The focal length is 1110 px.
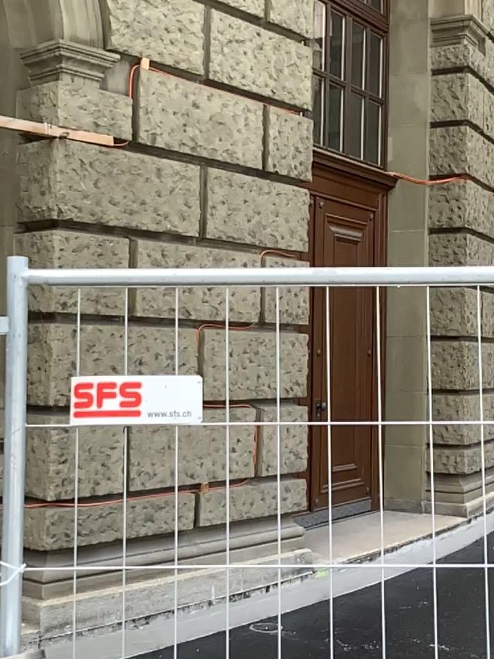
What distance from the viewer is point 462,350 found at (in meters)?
2.30

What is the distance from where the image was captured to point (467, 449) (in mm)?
2298

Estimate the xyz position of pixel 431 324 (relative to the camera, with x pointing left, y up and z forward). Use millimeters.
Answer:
(-383, 10, 2294)

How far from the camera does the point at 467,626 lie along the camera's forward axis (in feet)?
7.48

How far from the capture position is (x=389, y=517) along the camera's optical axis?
2309 millimetres

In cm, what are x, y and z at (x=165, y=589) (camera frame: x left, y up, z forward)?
(17, -53, 230)

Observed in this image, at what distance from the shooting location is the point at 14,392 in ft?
7.40

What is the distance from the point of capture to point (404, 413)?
90.7 inches

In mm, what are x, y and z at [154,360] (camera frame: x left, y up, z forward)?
(192, -66, 2347)

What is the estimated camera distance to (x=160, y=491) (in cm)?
233

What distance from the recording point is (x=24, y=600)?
7.58ft

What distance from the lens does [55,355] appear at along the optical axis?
2346mm
